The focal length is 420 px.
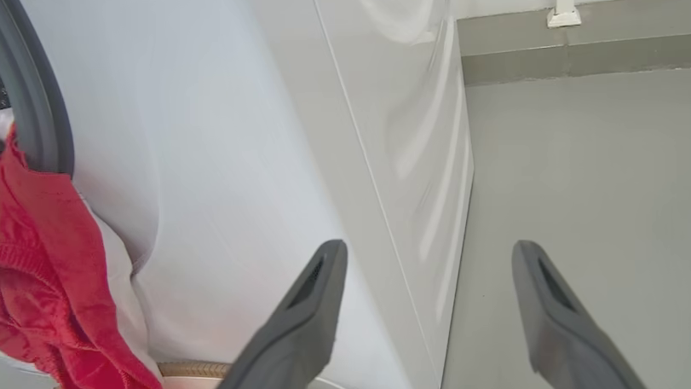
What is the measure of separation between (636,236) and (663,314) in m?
0.133

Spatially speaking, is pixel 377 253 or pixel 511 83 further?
pixel 511 83

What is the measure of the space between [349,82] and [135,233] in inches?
7.62

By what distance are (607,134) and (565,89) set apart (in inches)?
8.15

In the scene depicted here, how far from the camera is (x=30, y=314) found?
33.1 cm

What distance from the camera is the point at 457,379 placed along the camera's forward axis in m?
0.465

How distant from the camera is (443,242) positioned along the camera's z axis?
1.552ft

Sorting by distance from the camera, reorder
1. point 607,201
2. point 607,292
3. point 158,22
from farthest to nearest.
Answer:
1. point 607,201
2. point 607,292
3. point 158,22

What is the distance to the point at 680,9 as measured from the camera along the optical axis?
2.904 feet

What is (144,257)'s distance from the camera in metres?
0.324

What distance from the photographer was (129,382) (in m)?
0.377

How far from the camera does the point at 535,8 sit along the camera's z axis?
3.478 feet

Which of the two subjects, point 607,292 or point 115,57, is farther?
point 607,292

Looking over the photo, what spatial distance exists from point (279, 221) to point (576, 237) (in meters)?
0.498

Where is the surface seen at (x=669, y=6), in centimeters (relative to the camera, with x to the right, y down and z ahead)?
(77.4, -45.9, 90.9)

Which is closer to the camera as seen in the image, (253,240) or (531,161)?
(253,240)

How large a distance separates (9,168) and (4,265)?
6.6 centimetres

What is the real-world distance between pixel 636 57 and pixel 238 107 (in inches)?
38.67

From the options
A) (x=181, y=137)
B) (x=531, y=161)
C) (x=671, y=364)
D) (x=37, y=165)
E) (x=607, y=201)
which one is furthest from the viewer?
(x=531, y=161)

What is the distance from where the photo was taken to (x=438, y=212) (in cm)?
45.8

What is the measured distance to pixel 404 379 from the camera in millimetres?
341

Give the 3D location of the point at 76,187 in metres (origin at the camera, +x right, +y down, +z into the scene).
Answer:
(-0.184, -0.004, 0.320)

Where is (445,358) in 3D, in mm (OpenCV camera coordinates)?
(115, 192, 468)
